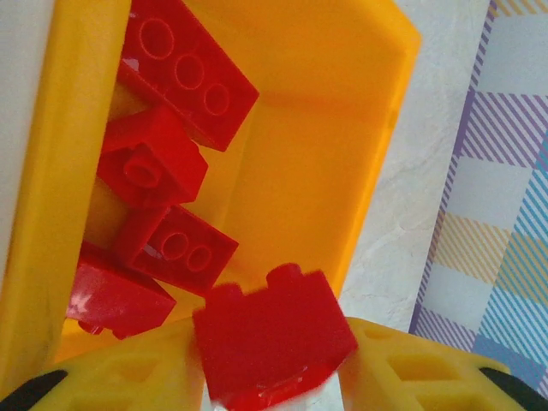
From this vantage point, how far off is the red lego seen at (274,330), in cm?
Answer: 7.3 cm
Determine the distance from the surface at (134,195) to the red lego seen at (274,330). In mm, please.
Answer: 84 mm
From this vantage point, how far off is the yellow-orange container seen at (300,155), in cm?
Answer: 15.7 cm
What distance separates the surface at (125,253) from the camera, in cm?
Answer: 13.5 cm
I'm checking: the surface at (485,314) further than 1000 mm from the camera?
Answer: no
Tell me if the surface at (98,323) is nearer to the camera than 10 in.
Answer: yes
